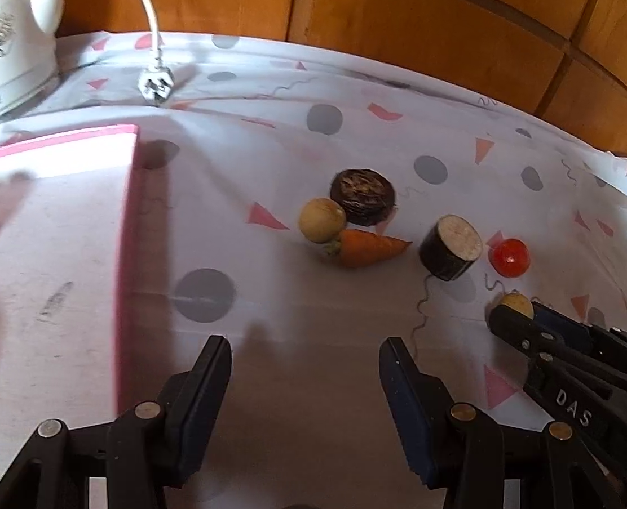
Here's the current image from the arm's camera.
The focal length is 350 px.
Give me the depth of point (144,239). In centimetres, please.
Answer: 17.2 centimetres
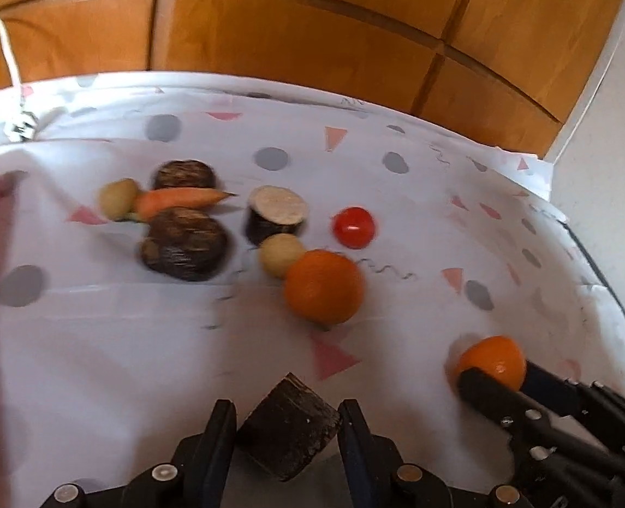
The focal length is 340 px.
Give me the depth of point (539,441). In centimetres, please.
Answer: 9.3 centimetres
